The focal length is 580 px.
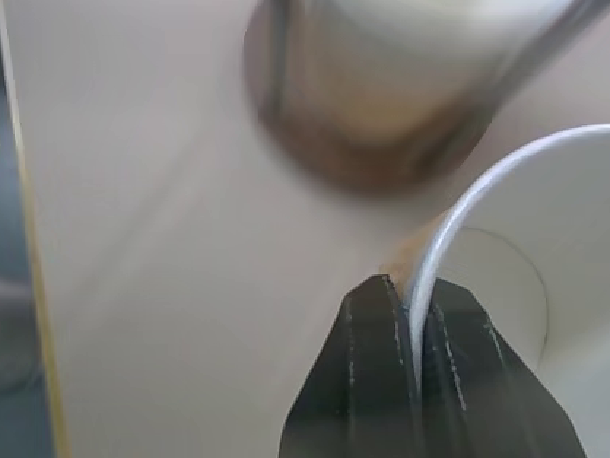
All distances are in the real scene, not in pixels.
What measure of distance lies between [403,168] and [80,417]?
152mm

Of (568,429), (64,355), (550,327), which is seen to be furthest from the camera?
(64,355)

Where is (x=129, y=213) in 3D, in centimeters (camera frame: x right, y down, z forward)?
(-6.6, -0.6, 22.1)

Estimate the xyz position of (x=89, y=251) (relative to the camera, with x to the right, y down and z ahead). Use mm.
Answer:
(-79, 8, 218)

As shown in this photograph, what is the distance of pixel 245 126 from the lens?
229 millimetres

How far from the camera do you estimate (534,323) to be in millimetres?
157

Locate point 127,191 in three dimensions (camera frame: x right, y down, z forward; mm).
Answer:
(-66, -14, 222)

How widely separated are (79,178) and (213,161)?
0.05 meters

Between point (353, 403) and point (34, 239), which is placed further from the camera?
point (34, 239)

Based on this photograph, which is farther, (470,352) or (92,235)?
(92,235)

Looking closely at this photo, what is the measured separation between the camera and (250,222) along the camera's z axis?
0.23 meters

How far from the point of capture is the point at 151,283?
0.22 meters

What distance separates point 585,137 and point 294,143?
15.5 cm

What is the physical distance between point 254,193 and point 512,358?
0.17 meters

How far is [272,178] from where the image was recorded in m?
0.23

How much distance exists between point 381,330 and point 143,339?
0.533 ft

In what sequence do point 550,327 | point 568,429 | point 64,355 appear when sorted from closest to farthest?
point 568,429 < point 550,327 < point 64,355

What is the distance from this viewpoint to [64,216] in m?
0.22

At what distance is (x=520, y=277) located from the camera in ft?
0.51

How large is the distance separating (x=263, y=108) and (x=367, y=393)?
0.18 meters

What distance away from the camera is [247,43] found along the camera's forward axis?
0.23m

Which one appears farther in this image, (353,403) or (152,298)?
(152,298)

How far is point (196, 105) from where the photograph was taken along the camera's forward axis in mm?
229
